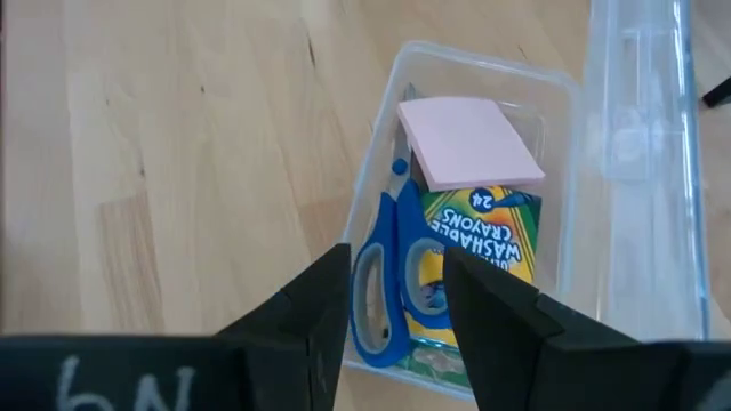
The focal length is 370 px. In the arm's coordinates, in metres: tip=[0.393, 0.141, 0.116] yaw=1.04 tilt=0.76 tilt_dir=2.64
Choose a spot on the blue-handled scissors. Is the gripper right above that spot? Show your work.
Blue-handled scissors: at (383, 287)
Going straight down, the gripper lands at: (386, 310)
Offset right in the image ≈ -0.001 m
Offset up in the image ≈ 0.012 m
Image right, in the arm's axes = (cos(yaw), sin(yaw)) = (cos(1.04), sin(1.04)) = (0.506, 0.862)
Image up, in the arm's axes = (-sin(yaw), cos(yaw)) = (-0.862, 0.506)
Move = offset right × image right + offset up × image up = -0.001 × (0.506, 0.862) + 0.012 × (-0.862, 0.506) = (-0.011, 0.005) m
Goal = tip + move = (0.393, 0.141) + (-0.011, 0.005) = (0.382, 0.146) m
Distance to move = √((-0.011)² + 0.005²) = 0.012 m
Lined up (within 0.02 m)? 0.012 < 0.02, so yes
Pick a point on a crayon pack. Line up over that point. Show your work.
Crayon pack: at (480, 241)
Going straight down, the gripper lands at: (386, 310)
Offset right in the image ≈ 0.054 m
Offset up in the image ≈ 0.039 m
Image right, in the arm's axes = (cos(yaw), sin(yaw)) = (cos(1.04), sin(1.04)) = (0.506, 0.862)
Image up, in the arm's axes = (-sin(yaw), cos(yaw)) = (-0.862, 0.506)
Move = offset right × image right + offset up × image up = 0.054 × (0.506, 0.862) + 0.039 × (-0.862, 0.506) = (-0.006, 0.066) m
Goal = tip + move = (0.393, 0.141) + (-0.006, 0.066) = (0.387, 0.207) m
Distance to move = √((-0.006)² + 0.066²) = 0.066 m
Lined up already (within 0.02 m)? 0.066 ≥ 0.02, so no
